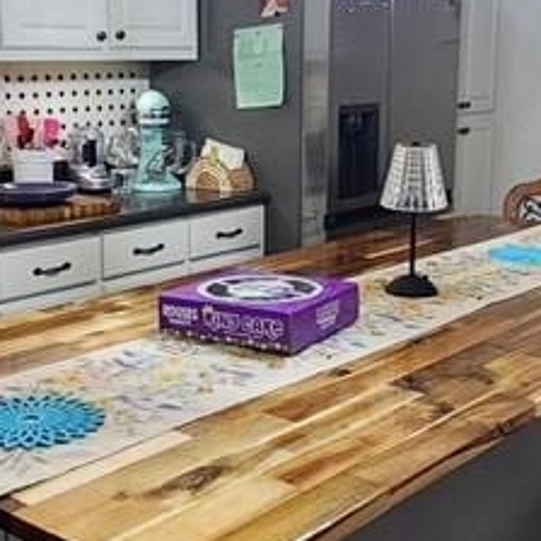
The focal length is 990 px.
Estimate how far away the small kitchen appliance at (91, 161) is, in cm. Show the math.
Endpoints: (86, 128), (93, 194)
Physical span ≈ 23.5 cm
Span in pixels = sqrt((93 - 86)^2 + (194 - 128)^2) = 66 px
Depth = focal length * physical span / span in pixels = 990 * 23.5 / 66 = 352.5 cm
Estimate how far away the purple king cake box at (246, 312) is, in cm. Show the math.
Endpoints: (157, 299), (358, 320)
Physical span ≈ 32.2 cm
Span in pixels = sqrt((358 - 157)^2 + (320 - 299)^2) = 202 px
Depth = focal length * physical span / span in pixels = 990 * 32.2 / 202 = 157.8 cm
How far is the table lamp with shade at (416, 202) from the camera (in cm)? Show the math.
Endpoints: (414, 142), (414, 299)
Physical span ≈ 28.3 cm
Span in pixels = 299 - 142 = 157 px
Depth = focal length * physical span / span in pixels = 990 * 28.3 / 157 = 178.5 cm
